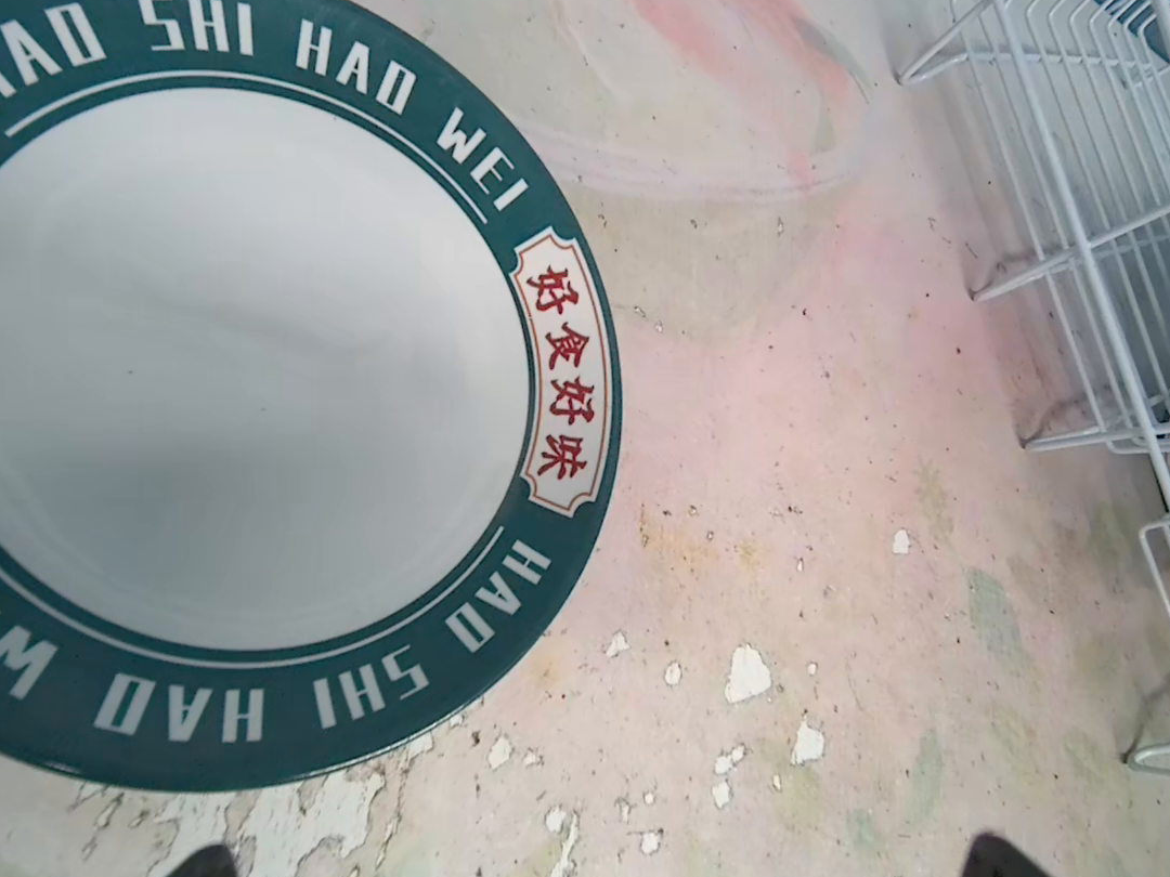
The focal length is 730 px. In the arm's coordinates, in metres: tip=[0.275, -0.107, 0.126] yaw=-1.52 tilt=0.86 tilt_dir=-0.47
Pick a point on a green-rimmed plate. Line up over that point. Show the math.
Green-rimmed plate: at (168, 369)
Going straight down, the gripper lands at: (360, 764)
Gap right in the picture ~ -0.055 m
Gap up in the picture ~ 0.087 m
Picture right, in the arm's axes = (cos(yaw), sin(yaw)) = (cos(-1.52), sin(-1.52)) = (0.051, -0.999)
Picture up, in the arm's axes = (-sin(yaw), cos(yaw)) = (0.999, 0.051)
Move = gap right * picture right + gap up * picture up = -0.055 * (0.051, -0.999) + 0.087 * (0.999, 0.051) = (0.084, 0.059) m
Goal = tip + move = (0.275, -0.107) + (0.084, 0.059) = (0.359, -0.048) m
Length of the move = sqrt(0.084**2 + 0.059**2) = 0.103 m
Already lined up (within 0.02 m)? 0.103 >= 0.02, so no
